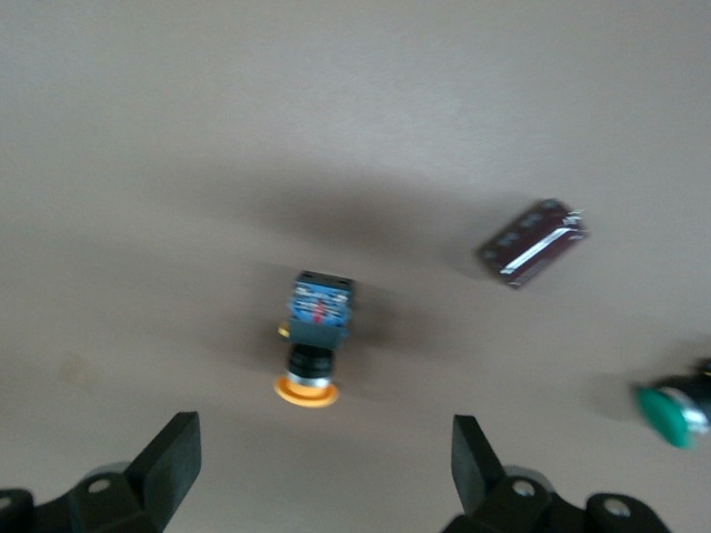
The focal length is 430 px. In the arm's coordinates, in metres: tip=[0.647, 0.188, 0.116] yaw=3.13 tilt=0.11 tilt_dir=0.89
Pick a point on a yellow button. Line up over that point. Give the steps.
Yellow button: pixel (316, 339)
Spot straight below the gripper: (352, 321)
Gap right in the picture ≈ -0.020 m
Gap up in the picture ≈ -0.001 m
Picture right, in the arm's axes = (cos(yaw), sin(yaw)) = (cos(3.13), sin(3.13)) = (-1.000, 0.012)
Picture up, in the arm's axes = (-sin(yaw), cos(yaw)) = (-0.012, -1.000)
Move = gap right * picture right + gap up * picture up = -0.020 * (-1.000, 0.012) + (-0.001) * (-0.012, -1.000) = (0.020, 0.001) m
New position = tip + move = (0.647, 0.188) + (0.020, 0.001) = (0.667, 0.189) m
Length of the move = sqrt(0.020^2 + 0.001^2) = 0.02002 m
Lined up already (within 0.02 m)? 0.02002 >= 0.02, so no
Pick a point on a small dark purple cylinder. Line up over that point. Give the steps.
Small dark purple cylinder: pixel (531, 242)
Spot straight below the gripper: (352, 321)
Gap right in the picture ≈ 0.103 m
Gap up in the picture ≈ 0.055 m
Picture right, in the arm's axes = (cos(yaw), sin(yaw)) = (cos(3.13), sin(3.13)) = (-1.000, 0.012)
Picture up, in the arm's axes = (-sin(yaw), cos(yaw)) = (-0.012, -1.000)
Move = gap right * picture right + gap up * picture up = 0.103 * (-1.000, 0.012) + 0.055 * (-0.012, -1.000) = (-0.104, -0.054) m
New position = tip + move = (0.647, 0.188) + (-0.104, -0.054) = (0.543, 0.134) m
Length of the move = sqrt((-0.104)^2 + (-0.054)^2) = 0.117 m
Lined up already (within 0.02 m)? 0.117 >= 0.02, so no
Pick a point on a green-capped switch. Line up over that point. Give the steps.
Green-capped switch: pixel (671, 409)
Spot straight below the gripper: (352, 321)
Gap right in the picture ≈ 0.196 m
Gap up in the picture ≈ -0.048 m
Picture right, in the arm's axes = (cos(yaw), sin(yaw)) = (cos(3.13), sin(3.13)) = (-1.000, 0.012)
Picture up, in the arm's axes = (-sin(yaw), cos(yaw)) = (-0.012, -1.000)
Move = gap right * picture right + gap up * picture up = 0.196 * (-1.000, 0.012) + (-0.048) * (-0.012, -1.000) = (-0.195, 0.050) m
New position = tip + move = (0.647, 0.188) + (-0.195, 0.050) = (0.452, 0.238) m
Length of the move = sqrt((-0.195)^2 + 0.050^2) = 0.201 m
Lined up already (within 0.02 m)? 0.201 >= 0.02, so no
